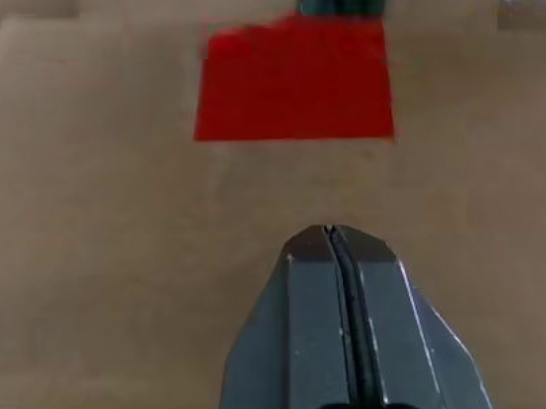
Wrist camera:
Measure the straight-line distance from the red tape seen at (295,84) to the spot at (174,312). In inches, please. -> 2.2
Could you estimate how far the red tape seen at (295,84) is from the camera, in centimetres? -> 12.0
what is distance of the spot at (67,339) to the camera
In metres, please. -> 0.098
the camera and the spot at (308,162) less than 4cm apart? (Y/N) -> N.
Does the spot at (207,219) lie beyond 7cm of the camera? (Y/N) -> Y.
